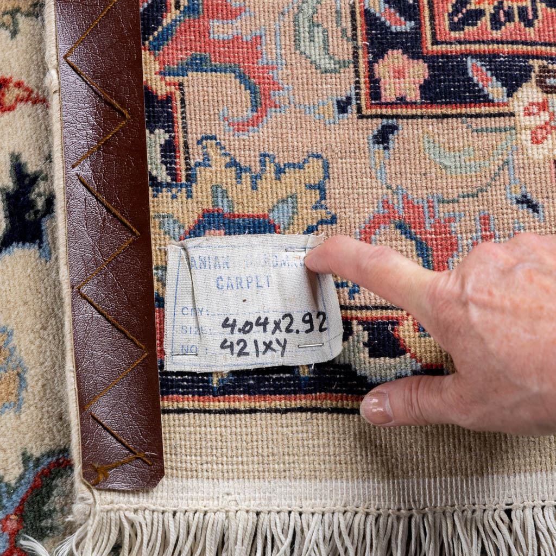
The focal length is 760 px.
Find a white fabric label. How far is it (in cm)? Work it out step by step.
Pixel: (247, 304)
Edges: (165, 301), (339, 307)
Span in the image = sqrt((339 - 165)**2 + (307 - 301)**2) = 174 px
Actual span ~ 8.5 cm
Depth = focal length * actual span / span in the image = 760 * 8.5 / 174 = 37.1 cm
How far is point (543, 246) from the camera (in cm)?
32.8
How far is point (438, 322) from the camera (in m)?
0.327
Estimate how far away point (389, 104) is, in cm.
38.4
